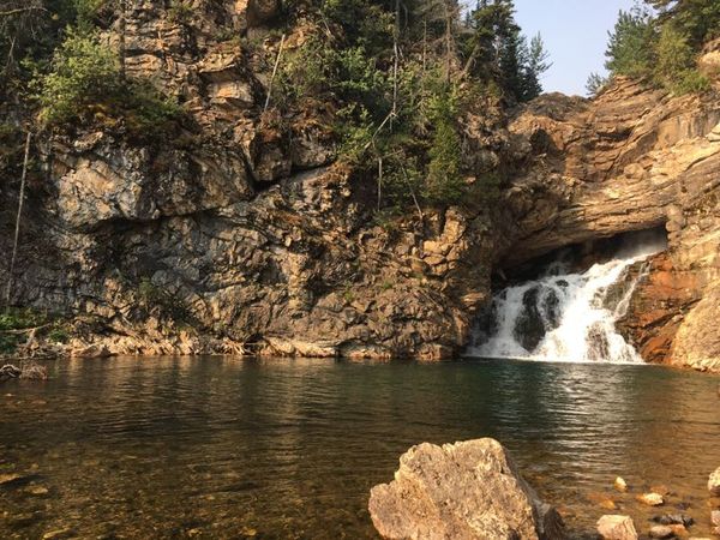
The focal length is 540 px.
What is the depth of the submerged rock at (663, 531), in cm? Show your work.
Edge pixels: (648, 532), (674, 532)
Real size: about 36.7 cm
Apparent size = 674 - 648 = 26 px
Depth = focal length * real size / apparent size = 540 * 36.7 / 26 = 762.2 cm
